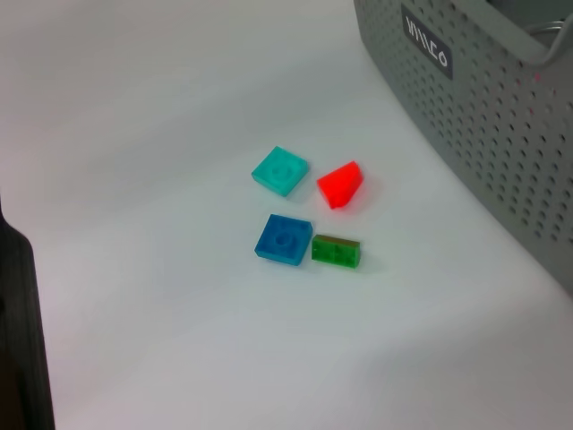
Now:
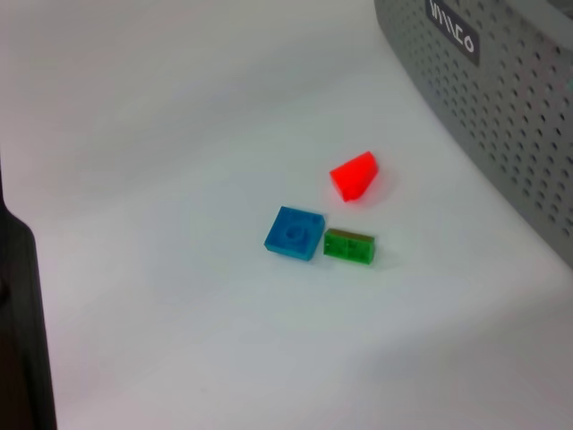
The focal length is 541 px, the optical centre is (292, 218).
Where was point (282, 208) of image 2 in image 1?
[271, 216]
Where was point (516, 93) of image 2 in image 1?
[486, 105]
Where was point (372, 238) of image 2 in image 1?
[358, 243]
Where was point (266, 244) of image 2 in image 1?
[256, 250]
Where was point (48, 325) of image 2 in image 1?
[46, 333]
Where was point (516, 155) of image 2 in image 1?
[489, 162]
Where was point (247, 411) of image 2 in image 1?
[239, 411]
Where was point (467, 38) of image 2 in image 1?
[441, 53]
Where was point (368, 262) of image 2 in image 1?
[354, 266]
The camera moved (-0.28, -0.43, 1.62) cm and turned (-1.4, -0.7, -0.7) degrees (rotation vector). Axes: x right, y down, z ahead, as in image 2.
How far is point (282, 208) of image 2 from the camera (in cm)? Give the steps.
Match in image 1: (271, 216)
Lens distortion: small
Corrected for the turn = (271, 216) rotated by (1.4, 0.7, 0.7) degrees = (278, 203)
Disparity in y = 203 - 208 = -5 px, too small to triangulate
Depth by eye: about 37.2 cm
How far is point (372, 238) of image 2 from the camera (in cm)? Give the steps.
Match in image 1: (358, 243)
Lens distortion: small
Corrected for the turn = (358, 243) rotated by (1.4, 0.7, 0.7) degrees = (364, 231)
Disparity in x = 364 - 372 = -8 px, too small to triangulate
Depth by eye: about 34.4 cm
